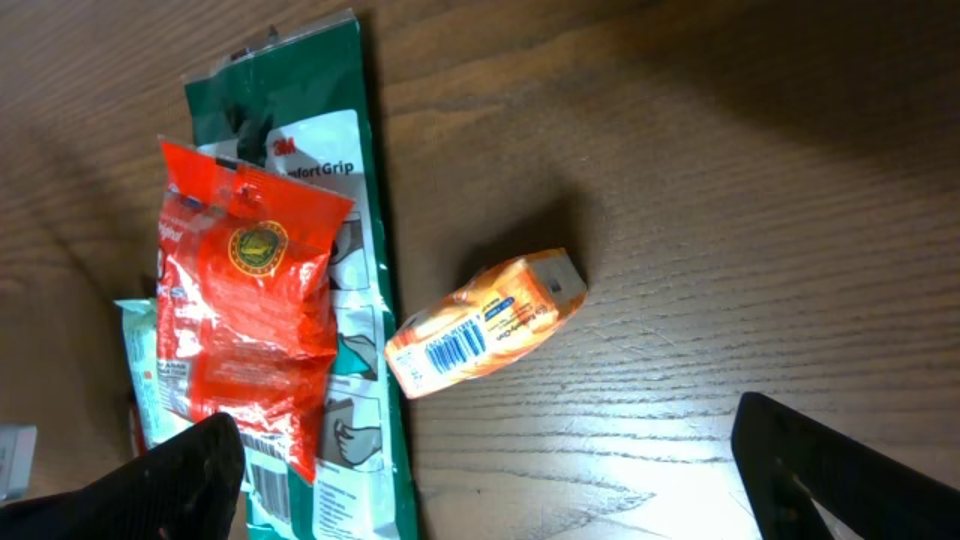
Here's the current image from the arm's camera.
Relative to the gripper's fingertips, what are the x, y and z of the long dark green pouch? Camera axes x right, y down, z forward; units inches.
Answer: (-4.1, -4.8, 6.3)
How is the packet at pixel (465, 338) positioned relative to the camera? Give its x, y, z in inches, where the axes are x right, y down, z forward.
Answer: (-0.1, 1.0, 7.0)
